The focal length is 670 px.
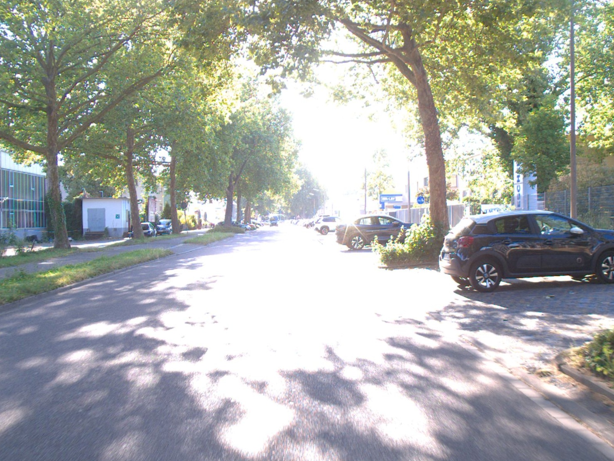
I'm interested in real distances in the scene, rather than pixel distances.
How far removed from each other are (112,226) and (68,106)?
36996mm

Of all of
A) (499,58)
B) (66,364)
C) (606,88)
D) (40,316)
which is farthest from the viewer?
(606,88)

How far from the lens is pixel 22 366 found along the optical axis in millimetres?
6907

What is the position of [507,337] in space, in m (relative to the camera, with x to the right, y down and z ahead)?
(2.51, 1.27, 8.41)

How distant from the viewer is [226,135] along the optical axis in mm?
57507

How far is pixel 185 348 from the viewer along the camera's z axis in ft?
25.1

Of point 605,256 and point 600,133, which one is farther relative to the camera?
point 600,133

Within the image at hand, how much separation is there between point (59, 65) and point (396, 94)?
15.1m

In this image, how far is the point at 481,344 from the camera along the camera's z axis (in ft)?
26.8

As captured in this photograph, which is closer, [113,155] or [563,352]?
[563,352]

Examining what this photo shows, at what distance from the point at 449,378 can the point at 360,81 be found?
1989 cm

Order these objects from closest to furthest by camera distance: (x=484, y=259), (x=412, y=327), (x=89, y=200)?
1. (x=412, y=327)
2. (x=484, y=259)
3. (x=89, y=200)

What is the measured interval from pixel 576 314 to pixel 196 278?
9777 millimetres

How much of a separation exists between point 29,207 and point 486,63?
2217 inches

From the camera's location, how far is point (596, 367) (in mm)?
6176

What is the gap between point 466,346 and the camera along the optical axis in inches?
315

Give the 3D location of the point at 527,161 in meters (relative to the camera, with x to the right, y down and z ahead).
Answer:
(11.76, -3.50, 35.63)

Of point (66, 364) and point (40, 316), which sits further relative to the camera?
point (40, 316)

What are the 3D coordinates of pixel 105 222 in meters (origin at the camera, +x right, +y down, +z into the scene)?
(-20.27, -0.75, 67.36)

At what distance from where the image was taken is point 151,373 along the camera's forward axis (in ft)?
20.9

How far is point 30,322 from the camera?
33.5 ft

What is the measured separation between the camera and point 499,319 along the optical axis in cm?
958

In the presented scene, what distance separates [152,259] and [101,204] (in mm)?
44334
